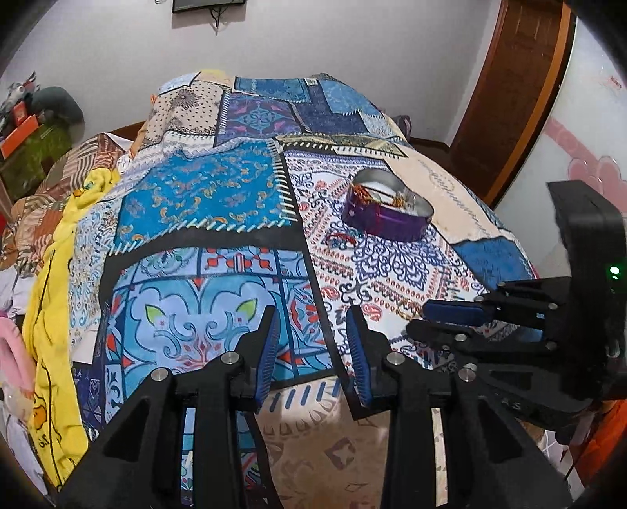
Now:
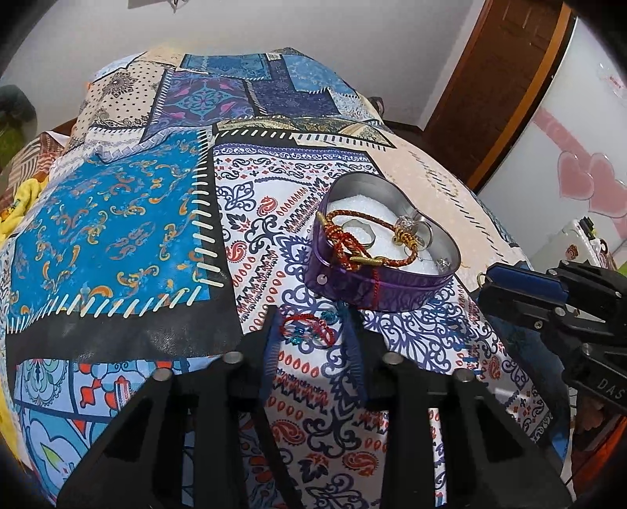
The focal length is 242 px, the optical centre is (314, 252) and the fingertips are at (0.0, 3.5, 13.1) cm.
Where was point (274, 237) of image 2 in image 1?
[325, 199]
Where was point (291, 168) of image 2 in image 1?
[333, 167]
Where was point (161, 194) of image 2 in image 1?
[250, 177]
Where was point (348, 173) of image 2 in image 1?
[367, 168]
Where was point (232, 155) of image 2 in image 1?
[296, 157]
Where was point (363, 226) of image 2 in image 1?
[375, 194]
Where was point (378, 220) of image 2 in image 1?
[384, 193]
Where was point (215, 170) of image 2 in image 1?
[287, 165]
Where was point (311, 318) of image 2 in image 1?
[345, 235]
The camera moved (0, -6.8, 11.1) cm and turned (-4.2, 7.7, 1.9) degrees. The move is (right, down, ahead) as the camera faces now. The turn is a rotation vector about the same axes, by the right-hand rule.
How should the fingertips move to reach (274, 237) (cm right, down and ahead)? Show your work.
Same point in image 1: (325, 199)
Lens distortion: small
With the camera's turn undone = (325, 199) rotated by (4.2, -7.7, -1.9) degrees = (290, 180)
Parallax in y = 180 - 237 = -57 px
Pixels from centre = 180 - 252 = -72 px
Depth = (focal length × move down - pixels from centre × move ahead) / parallax = (242 × (-6.8) - (-72) × 11.1) / (-57) = (-1645.6 - (-799.2)) / (-57) = -846.4 / (-57) = 14.8 cm
Right of the camera = (x - centre x) × depth / focal length = (274 - 314) × 14.8 / 242 = -2.4 cm
Down from the camera = (y - centre y) × depth / focal length = (237 - 252) × 14.8 / 242 = -0.9 cm
Offset = (right, down, depth) - fingertips = (-2.4, -0.9, 14.8) - (0.0, 3.5, 13.1) = (-2.4, -4.4, 1.7) cm
Would the fingertips close on that exact spot? no
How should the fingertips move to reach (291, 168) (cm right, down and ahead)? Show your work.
Same point in image 1: (333, 167)
Lens distortion: too large to triangulate
Depth by eye ≈ 20.0 cm
Right of the camera ≈ -2.0 cm
Down from the camera ≈ -7.2 cm
Offset = (right, down, depth) - fingertips = (-2.0, -7.2, 20.0) - (0.0, 3.5, 13.1) = (-2.0, -10.7, 6.9) cm
Would the fingertips close on that exact spot? no
